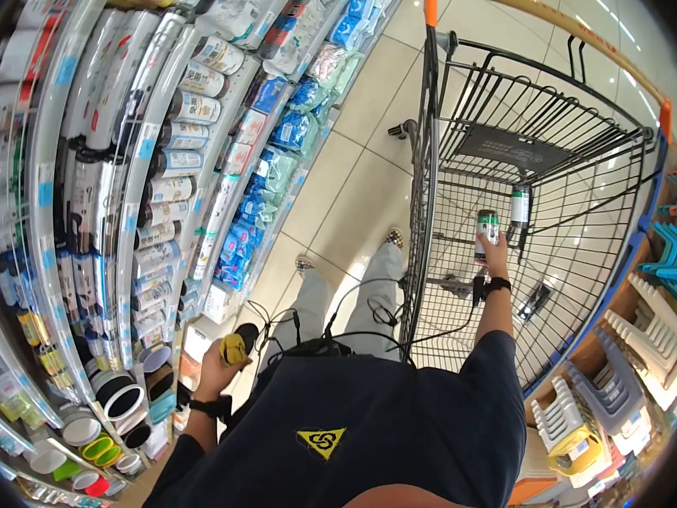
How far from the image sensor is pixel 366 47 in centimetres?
87.5

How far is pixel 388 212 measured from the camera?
1.19 m

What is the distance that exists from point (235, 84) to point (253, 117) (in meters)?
0.19

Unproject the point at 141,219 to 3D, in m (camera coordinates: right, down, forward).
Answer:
(-0.519, -0.086, 0.537)

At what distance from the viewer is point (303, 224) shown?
4.606 ft

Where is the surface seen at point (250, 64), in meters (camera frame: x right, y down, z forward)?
(-0.236, -0.519, 0.542)

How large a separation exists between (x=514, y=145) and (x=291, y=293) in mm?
1259

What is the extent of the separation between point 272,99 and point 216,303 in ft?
3.27

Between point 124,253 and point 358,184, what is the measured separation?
3.292ft

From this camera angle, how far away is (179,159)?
0.56m

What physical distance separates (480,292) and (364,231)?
2.369 ft

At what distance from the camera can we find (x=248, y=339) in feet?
1.99

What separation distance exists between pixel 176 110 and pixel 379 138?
0.89 m

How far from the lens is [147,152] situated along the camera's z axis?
1.366 feet

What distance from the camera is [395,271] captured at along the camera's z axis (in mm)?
1221

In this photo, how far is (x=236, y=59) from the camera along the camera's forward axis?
1.659 ft

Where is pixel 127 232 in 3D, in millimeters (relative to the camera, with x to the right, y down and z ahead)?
(-519, -48, 485)

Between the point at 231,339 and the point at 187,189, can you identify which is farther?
the point at 187,189

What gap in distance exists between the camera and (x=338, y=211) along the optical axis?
1272 millimetres
